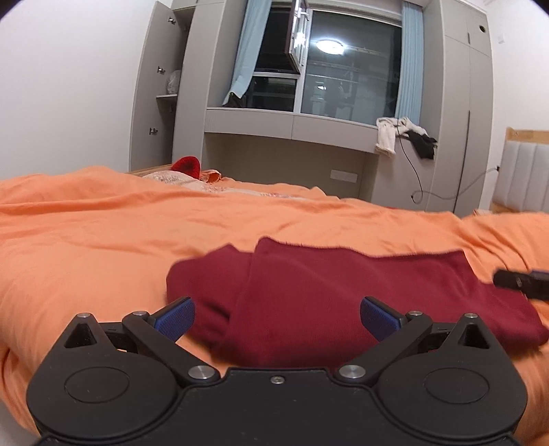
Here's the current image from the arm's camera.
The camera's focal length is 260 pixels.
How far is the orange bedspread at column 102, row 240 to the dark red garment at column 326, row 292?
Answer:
roughly 32.8 centimeters
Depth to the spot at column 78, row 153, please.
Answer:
roughly 122.2 centimeters
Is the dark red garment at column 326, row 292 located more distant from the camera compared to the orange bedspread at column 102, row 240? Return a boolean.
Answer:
false
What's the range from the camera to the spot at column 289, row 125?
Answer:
roughly 176.4 centimeters
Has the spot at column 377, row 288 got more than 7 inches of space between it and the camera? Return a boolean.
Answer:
true
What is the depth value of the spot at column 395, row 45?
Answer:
roughly 206.3 centimeters
